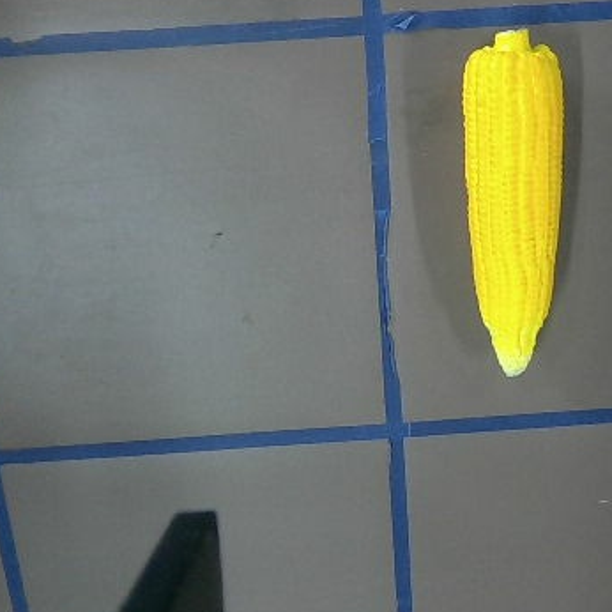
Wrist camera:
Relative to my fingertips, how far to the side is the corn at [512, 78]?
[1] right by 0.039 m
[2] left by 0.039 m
1
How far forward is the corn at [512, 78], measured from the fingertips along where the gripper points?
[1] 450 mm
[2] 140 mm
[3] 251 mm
3
